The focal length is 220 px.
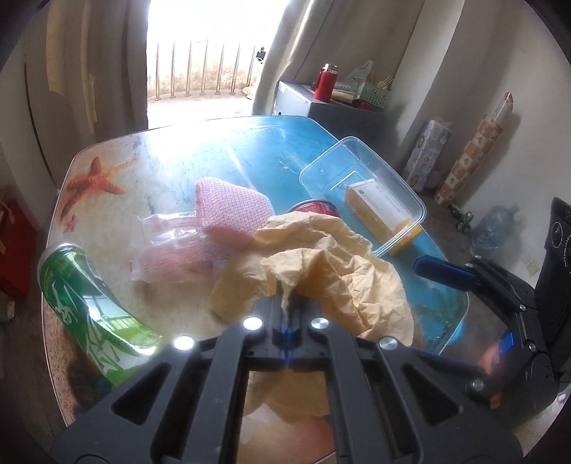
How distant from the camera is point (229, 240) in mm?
194

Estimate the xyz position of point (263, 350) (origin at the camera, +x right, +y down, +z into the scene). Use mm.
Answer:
(-9, 44, 70)

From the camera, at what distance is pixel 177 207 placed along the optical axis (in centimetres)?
25.7

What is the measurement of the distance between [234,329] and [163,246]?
0.520 ft

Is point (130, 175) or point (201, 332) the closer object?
point (201, 332)

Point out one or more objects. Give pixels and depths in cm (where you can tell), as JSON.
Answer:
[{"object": "table", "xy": [171, 150], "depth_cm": 33.0}, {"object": "crumpled tan paper bag", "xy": [321, 271], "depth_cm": 11.8}, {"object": "green bottle", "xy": [89, 303]}]

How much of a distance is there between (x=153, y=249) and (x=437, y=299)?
1.216 ft

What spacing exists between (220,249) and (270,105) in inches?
47.49

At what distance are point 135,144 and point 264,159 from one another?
25.8cm

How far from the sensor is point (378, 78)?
3.259 feet

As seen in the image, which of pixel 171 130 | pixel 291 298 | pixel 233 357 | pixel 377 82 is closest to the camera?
pixel 233 357

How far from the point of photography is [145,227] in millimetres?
200

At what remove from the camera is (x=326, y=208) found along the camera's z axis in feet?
0.718

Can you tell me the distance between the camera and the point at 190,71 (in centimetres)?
145.8

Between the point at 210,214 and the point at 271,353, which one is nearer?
the point at 271,353

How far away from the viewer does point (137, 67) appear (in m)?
0.519

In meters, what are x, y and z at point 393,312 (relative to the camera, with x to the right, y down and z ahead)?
(0.063, 0.050, 0.112)

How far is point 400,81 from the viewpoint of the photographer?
102.1 centimetres
